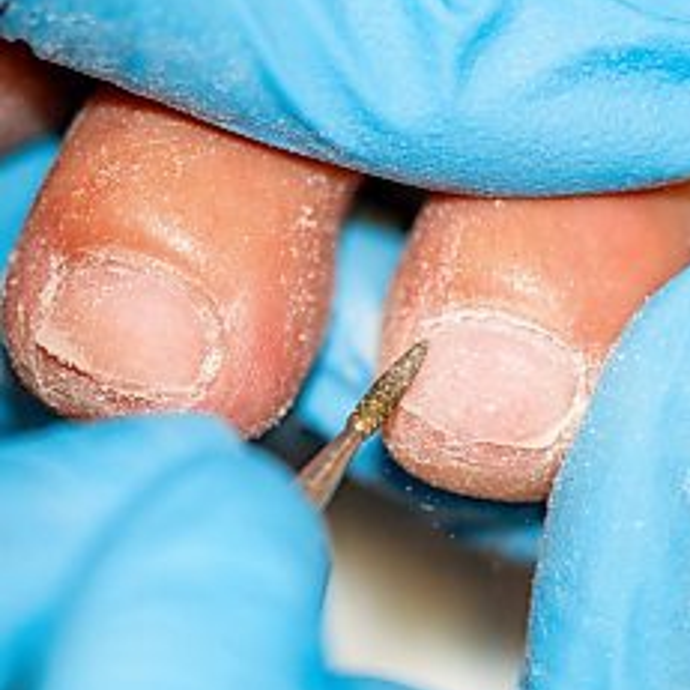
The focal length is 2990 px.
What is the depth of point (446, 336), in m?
0.21
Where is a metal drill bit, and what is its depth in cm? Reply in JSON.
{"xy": [359, 425], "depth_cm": 20.0}
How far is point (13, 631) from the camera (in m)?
0.18
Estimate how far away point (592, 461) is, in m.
0.21
